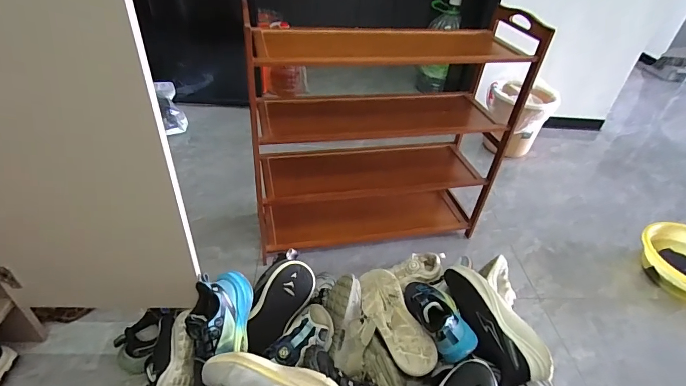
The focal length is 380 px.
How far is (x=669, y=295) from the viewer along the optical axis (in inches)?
43.87

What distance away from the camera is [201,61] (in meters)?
1.978

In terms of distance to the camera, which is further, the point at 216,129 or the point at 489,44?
the point at 216,129

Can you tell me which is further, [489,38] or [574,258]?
[574,258]

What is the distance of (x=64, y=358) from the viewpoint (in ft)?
2.672

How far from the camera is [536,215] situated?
126.9 centimetres

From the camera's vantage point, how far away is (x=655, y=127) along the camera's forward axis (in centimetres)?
217.6

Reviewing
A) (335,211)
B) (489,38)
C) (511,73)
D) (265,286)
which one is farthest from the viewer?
(511,73)

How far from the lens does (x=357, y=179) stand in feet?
3.880

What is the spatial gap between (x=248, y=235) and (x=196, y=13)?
2.038m

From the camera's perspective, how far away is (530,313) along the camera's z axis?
1.054m

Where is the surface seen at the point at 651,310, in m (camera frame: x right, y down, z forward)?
(0.856, 0.326, 1.065)

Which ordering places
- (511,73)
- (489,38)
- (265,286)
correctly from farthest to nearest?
(511,73)
(489,38)
(265,286)

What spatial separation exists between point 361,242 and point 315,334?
1.331 feet

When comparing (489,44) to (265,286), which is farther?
(489,44)

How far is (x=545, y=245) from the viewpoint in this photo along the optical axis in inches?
48.27

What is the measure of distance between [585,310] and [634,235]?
1.361 ft

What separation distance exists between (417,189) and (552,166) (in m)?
0.692

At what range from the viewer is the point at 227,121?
168.3 cm

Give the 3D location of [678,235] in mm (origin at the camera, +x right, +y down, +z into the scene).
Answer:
(1087, 137, 1243)

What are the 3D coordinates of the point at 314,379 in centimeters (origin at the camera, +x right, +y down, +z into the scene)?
(-4.8, 31.1, 63.5)

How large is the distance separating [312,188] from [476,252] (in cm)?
57.7

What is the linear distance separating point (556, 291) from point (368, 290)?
1.867 feet
